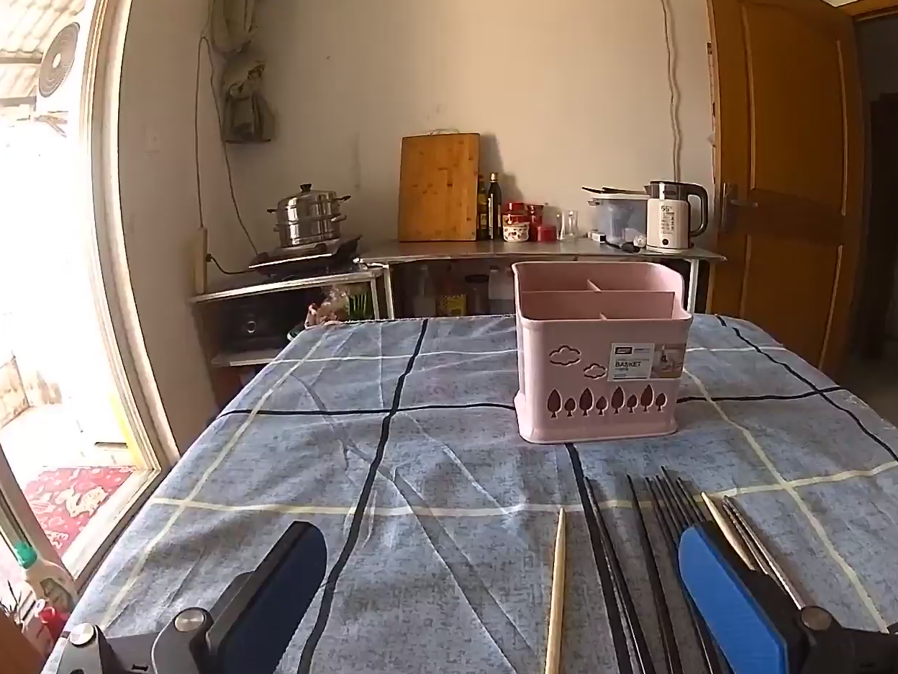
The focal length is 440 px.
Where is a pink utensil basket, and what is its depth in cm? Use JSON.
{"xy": [600, 356], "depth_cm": 35.4}
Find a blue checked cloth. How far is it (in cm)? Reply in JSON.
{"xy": [381, 472], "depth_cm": 34.1}
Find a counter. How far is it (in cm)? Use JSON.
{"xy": [539, 250], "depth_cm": 138.8}
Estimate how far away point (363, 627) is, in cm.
21.0
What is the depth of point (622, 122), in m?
1.492
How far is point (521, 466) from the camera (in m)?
0.342
